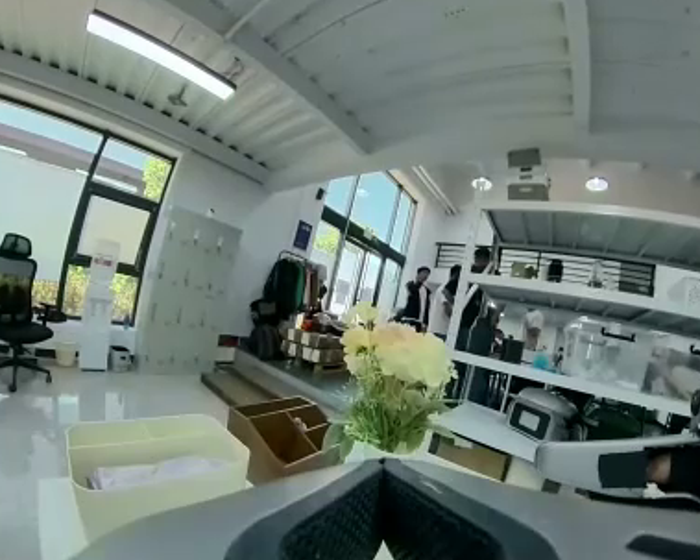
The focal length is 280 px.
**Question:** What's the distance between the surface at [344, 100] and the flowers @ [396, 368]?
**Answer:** 2.60 m

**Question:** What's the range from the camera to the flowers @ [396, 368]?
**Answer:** 0.27 m

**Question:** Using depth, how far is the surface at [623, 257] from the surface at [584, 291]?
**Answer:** 0.75 m

